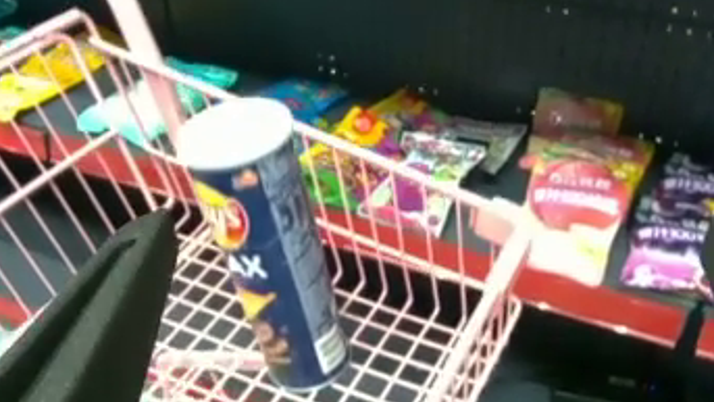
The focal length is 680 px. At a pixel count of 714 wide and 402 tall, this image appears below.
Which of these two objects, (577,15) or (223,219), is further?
(577,15)

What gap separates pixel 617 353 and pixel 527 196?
41.8 cm

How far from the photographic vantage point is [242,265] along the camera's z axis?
1.404 ft

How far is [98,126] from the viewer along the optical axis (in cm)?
94.5

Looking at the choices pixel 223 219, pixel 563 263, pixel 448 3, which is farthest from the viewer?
pixel 448 3

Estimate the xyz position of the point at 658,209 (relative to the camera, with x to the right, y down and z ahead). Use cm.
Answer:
(34.5, 1.0, 75.5)

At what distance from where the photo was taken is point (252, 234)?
0.412 m

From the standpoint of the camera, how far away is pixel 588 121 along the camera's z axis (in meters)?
0.902

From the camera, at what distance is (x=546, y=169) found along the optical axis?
783mm

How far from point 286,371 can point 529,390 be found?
0.675 meters

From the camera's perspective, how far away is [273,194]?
1.315 ft

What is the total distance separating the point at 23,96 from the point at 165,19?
0.252 metres

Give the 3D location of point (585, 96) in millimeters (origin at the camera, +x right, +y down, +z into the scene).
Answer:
(305, -137, 897)

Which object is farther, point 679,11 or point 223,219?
point 679,11

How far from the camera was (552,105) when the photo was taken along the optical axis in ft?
3.006

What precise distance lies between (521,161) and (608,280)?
0.705 feet

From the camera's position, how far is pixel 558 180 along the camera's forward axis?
76.8 cm

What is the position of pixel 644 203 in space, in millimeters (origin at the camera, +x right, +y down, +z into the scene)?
(334, 3, 771)

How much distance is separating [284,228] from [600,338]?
0.799 metres

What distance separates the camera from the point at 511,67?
921 millimetres

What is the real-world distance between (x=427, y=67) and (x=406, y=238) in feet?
1.034

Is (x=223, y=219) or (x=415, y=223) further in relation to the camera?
(x=415, y=223)

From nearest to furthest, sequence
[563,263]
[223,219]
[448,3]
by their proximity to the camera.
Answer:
[223,219] < [563,263] < [448,3]
